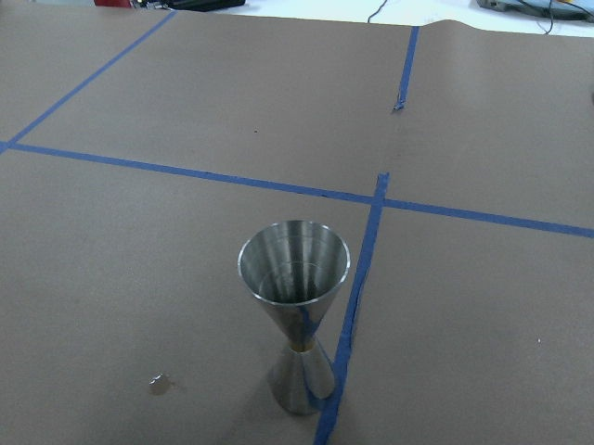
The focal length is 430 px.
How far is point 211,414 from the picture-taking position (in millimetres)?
263

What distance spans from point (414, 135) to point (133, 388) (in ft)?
1.353

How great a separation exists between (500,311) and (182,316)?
23.9cm

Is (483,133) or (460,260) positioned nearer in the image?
(460,260)

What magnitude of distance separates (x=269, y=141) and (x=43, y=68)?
1.326ft

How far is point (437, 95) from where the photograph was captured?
0.580 meters

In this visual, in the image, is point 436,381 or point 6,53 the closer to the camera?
point 436,381

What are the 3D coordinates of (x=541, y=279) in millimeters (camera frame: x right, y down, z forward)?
(194, 43, 343)

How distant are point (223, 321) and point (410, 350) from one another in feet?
0.452

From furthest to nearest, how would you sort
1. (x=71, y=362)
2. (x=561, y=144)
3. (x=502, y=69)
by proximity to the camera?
(x=502, y=69) > (x=561, y=144) > (x=71, y=362)

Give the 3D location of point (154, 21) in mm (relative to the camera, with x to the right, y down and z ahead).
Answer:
(-257, -365, 774)

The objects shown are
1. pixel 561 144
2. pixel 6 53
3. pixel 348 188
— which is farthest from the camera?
pixel 6 53

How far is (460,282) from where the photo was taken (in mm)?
347

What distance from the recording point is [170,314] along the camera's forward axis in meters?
0.337

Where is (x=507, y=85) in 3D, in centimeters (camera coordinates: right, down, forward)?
(28.6, -19.0, 58.8)

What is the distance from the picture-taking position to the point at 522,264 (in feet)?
1.181

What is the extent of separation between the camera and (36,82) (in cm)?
63.4

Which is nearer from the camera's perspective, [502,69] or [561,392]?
[561,392]

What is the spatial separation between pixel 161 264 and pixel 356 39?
50.4cm

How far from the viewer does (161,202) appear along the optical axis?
464 millimetres

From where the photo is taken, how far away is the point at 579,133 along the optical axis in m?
0.514

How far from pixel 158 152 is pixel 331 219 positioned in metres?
0.243

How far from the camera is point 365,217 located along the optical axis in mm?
427
